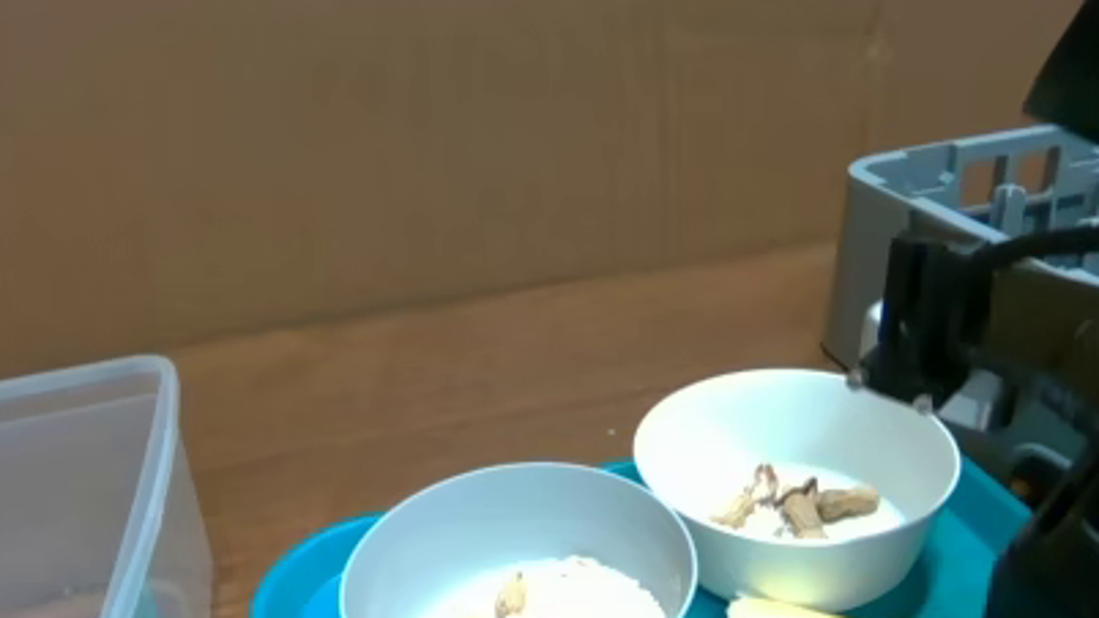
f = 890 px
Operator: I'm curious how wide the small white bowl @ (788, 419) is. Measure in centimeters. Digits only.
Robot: 11.9
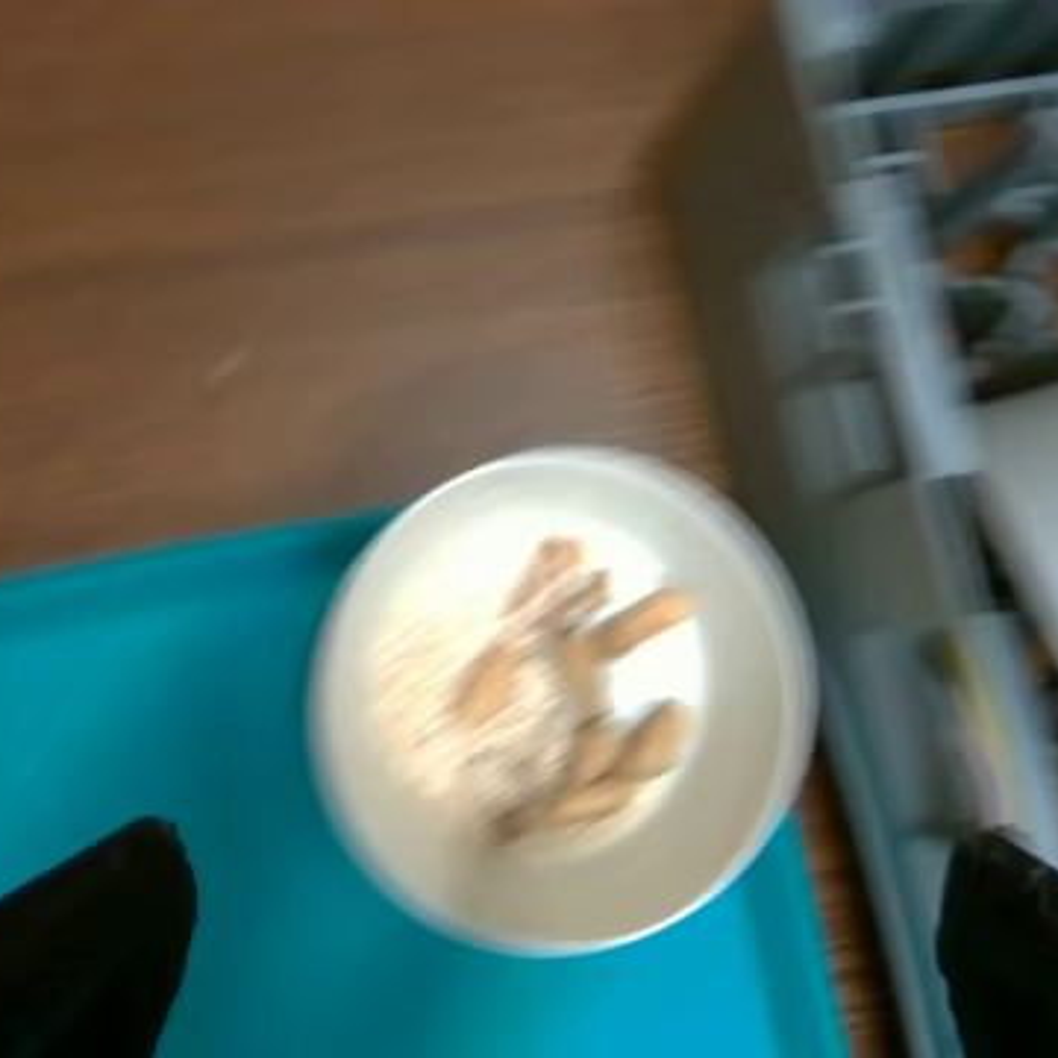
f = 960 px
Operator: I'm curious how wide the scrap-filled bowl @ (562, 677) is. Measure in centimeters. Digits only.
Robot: 12.2
